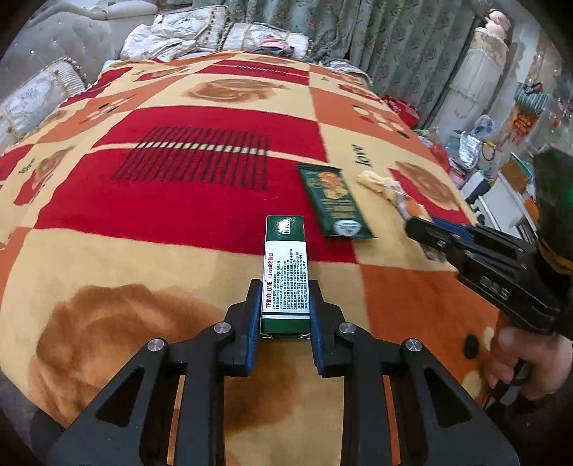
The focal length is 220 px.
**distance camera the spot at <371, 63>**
around 1516 mm

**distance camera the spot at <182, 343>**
around 70 mm

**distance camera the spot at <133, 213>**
around 151 mm

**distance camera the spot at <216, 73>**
around 440 mm

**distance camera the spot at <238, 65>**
around 532 mm

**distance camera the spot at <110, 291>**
around 111 mm

